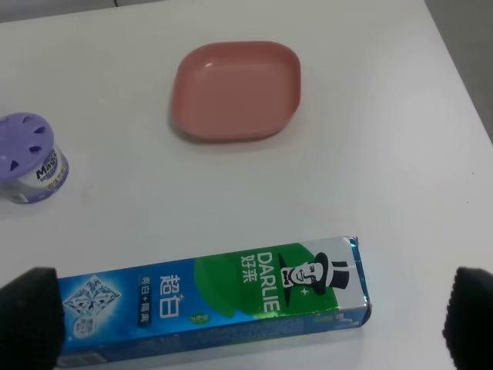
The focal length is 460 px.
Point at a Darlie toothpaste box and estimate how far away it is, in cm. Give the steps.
Position in the image: (216, 301)
Edges: (203, 256), (216, 346)
Apparent size = sqrt((216 - 203)^2 + (346 - 256)^2) = 91 px
Actual size: about 6.8 cm
Distance from the camera = focal length * actual size / apparent size = 460 * 6.8 / 91 = 34.4 cm
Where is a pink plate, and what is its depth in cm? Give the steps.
Position in the image: (236, 92)
Edges: (172, 91), (300, 91)
Apparent size = 300 - 172 = 128 px
Actual size: about 14.0 cm
Distance from the camera = focal length * actual size / apparent size = 460 * 14.0 / 128 = 50.3 cm
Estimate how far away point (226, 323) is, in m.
0.331
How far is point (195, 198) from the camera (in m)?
0.445
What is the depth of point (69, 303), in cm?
35.3
